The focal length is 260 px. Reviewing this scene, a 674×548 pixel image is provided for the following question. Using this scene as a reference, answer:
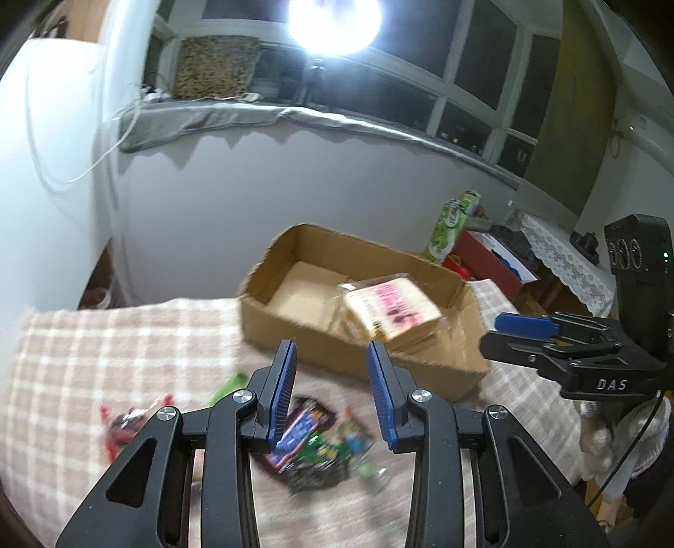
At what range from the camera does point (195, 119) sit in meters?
0.43

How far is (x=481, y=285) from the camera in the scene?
17.75 inches

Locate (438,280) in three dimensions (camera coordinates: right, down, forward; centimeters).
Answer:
(15.0, 0.0, 34.4)

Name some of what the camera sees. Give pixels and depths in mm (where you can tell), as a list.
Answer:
- open cardboard box (269, 269): 290 mm
- bright lamp (334, 21)
- green carton (453, 223): 869 mm
- fuzzy pale sleeve (640, 433)
- red box (493, 261): 736 mm

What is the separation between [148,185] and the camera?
491 mm

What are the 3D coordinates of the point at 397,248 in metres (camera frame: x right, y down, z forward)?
(0.243, -0.118, 0.945)

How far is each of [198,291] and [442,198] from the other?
89.5 centimetres

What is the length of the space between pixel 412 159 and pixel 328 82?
80.2cm

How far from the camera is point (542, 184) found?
928mm

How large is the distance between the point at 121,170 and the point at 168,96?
38.2 centimetres

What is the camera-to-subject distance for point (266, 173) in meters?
0.60

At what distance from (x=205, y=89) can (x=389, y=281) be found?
45.97 inches

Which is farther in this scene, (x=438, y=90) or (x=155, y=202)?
(x=438, y=90)

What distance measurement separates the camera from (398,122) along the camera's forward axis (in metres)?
1.35

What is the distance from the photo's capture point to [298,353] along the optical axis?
0.24 meters

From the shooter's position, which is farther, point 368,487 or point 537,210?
point 537,210

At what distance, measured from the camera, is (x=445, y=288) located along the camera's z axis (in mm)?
347

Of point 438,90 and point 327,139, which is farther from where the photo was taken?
point 438,90
